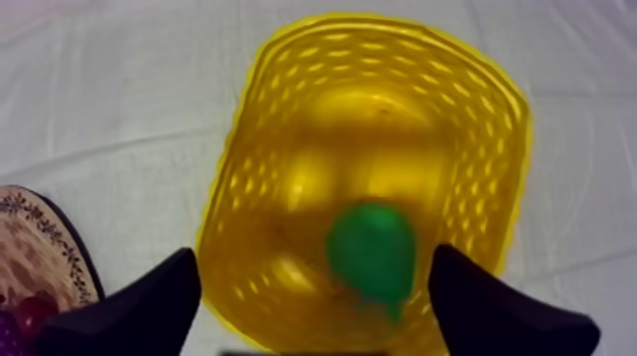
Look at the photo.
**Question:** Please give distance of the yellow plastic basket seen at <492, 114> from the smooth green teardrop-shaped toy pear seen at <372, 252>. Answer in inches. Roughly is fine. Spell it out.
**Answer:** five inches

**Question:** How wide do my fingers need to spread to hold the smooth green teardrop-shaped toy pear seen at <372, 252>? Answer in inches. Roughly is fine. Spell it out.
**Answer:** three inches

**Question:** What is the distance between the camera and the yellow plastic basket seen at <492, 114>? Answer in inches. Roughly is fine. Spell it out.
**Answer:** nine inches

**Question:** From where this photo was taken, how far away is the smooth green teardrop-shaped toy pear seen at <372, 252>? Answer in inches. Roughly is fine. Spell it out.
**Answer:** ten inches

